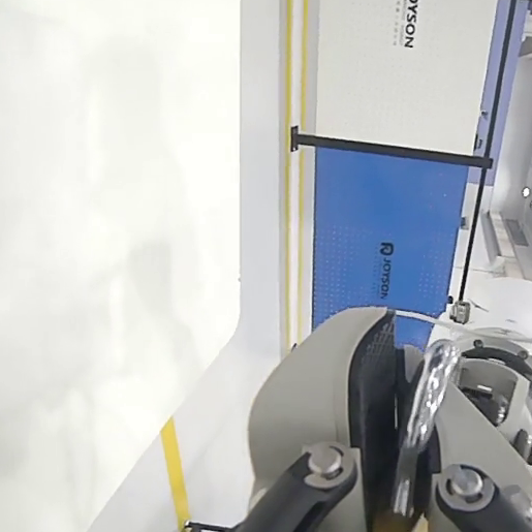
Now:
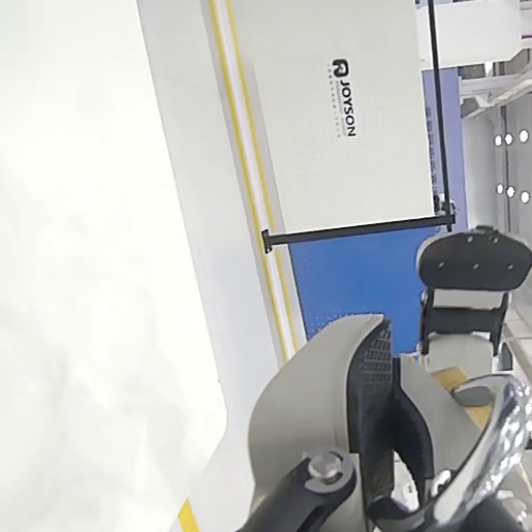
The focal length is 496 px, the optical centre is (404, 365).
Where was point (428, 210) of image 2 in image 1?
[465, 147]
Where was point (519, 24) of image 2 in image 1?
out of view
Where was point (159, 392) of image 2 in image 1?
[182, 281]
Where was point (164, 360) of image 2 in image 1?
[192, 248]
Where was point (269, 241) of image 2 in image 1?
[296, 139]
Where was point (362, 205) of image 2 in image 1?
[399, 124]
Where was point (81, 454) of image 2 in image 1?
[99, 332]
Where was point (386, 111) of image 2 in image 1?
[449, 29]
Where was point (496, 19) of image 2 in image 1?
out of view
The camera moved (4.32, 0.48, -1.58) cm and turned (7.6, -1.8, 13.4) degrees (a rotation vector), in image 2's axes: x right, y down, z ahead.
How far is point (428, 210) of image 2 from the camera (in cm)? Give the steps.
In image 1: (465, 147)
Lens distortion: small
With the camera's turn undone = (465, 147) rotated by (-7.6, 1.8, -13.4) degrees = (435, 211)
Parallax in x = 435 − 428 = 7 px, too small to triangulate
Estimated depth ≈ 287.2 cm
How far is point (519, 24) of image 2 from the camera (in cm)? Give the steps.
In image 1: out of view, so can't triangulate
Estimated depth ≈ 606.8 cm
